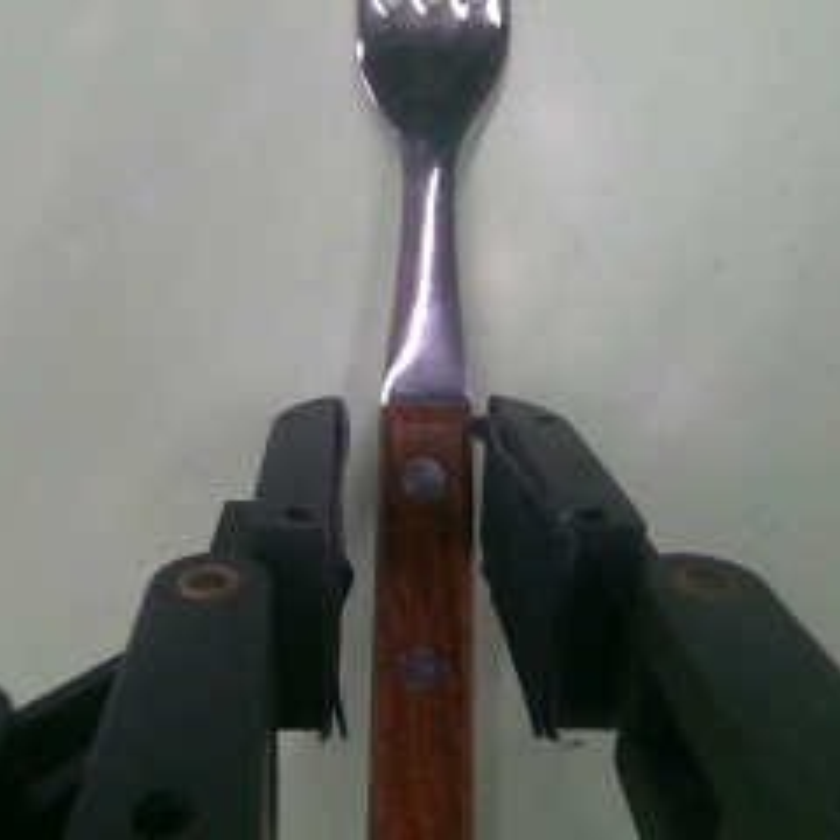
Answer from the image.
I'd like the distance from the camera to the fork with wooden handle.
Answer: 0.12 m
